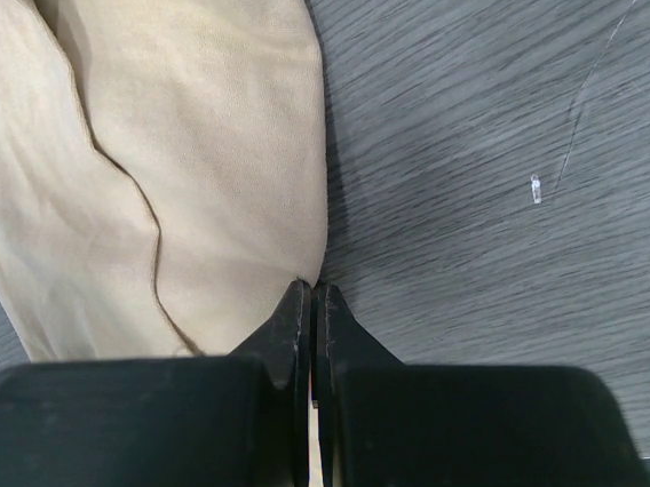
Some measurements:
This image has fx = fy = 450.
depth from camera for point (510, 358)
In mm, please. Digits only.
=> 151
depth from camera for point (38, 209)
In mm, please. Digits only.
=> 214
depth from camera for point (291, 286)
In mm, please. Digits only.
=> 140
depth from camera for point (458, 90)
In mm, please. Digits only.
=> 135
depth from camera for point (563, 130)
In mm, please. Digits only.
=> 127
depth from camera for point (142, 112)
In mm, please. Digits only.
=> 173
